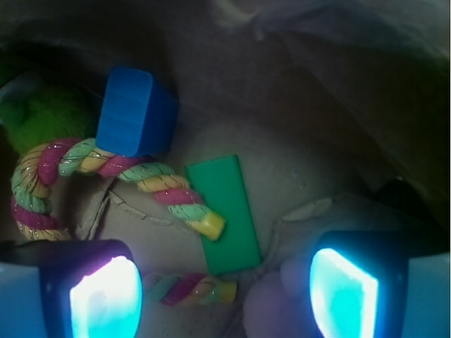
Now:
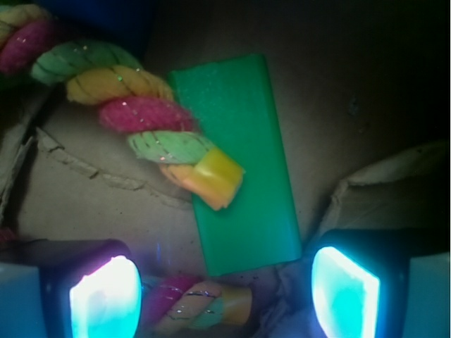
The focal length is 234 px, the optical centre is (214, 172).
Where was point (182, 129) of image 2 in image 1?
[194, 203]
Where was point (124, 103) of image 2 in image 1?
[166, 193]
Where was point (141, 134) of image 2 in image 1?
[174, 206]
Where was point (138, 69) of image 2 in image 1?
[172, 175]
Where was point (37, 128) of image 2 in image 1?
[110, 191]
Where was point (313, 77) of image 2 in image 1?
[269, 158]
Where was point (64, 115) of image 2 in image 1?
[124, 183]
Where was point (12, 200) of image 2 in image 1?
[95, 233]
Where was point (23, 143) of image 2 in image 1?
[103, 201]
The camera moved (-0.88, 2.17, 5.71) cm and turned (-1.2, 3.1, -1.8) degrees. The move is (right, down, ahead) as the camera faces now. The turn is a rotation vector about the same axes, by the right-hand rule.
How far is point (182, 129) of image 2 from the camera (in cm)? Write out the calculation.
In image 1: (194, 203)
Lens distortion: small
Corrected for the turn = (194, 203) rotated by (1.2, -3.1, 1.8) degrees = (180, 197)
Disparity in y = 197 - 129 = 68 px
Pixels from centre = 197 - 172 = 25 px
Depth = (focal length · move down - pixels from centre · move ahead) / disparity = (234 · 2.17 - 25 · 5.71) / 68 = (507.78 - 142.75) / 68 = 365.03 / 68 = 5.4 cm
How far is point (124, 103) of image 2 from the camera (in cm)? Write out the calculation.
In image 1: (166, 193)
Lens distortion: small
Corrected for the turn = (166, 193) rotated by (1.2, -3.1, 1.8) degrees = (152, 187)
Disparity in y = 187 - 103 = 84 px
Pixels from centre = 187 - 172 = 15 px
Depth = (focal length · move down - pixels from centre · move ahead) / disparity = (234 · 2.17 - 15 · 5.71) / 84 = (507.78 - 85.65) / 84 = 422.13 / 84 = 5.0 cm
